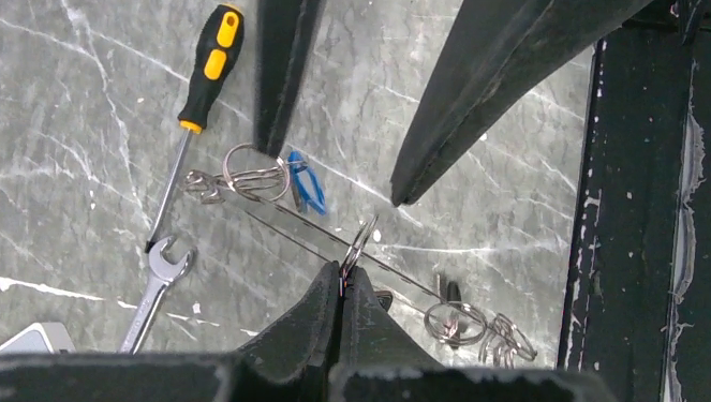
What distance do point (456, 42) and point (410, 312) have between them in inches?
9.77

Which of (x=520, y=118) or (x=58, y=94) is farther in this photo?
(x=58, y=94)

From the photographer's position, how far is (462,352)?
1.009 ft

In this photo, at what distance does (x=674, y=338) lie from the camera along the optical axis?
28.8 centimetres

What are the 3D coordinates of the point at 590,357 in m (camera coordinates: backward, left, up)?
(-0.295, -0.155, -0.103)

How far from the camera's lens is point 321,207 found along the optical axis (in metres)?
0.34

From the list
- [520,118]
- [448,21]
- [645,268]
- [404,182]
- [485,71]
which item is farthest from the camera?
[448,21]

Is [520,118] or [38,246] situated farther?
[38,246]

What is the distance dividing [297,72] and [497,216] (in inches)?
10.55

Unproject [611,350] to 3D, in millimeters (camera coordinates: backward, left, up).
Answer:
(-294, -168, -98)

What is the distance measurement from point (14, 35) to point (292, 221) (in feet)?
1.02

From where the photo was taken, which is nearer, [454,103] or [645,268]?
[454,103]

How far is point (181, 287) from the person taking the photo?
1.130ft

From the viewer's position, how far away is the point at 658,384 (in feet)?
0.93

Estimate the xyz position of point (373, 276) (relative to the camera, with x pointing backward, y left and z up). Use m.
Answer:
(-0.327, -0.013, -0.053)

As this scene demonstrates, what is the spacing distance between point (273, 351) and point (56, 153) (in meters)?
0.39

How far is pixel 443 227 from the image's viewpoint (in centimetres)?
32.8

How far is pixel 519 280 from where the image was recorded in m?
0.31

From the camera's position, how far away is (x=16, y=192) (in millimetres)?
382

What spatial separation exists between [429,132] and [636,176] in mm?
287

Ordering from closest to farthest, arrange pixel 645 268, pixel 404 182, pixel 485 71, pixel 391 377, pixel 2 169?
pixel 391 377 → pixel 485 71 → pixel 404 182 → pixel 645 268 → pixel 2 169

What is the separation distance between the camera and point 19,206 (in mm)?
379

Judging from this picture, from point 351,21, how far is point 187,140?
6.33 inches
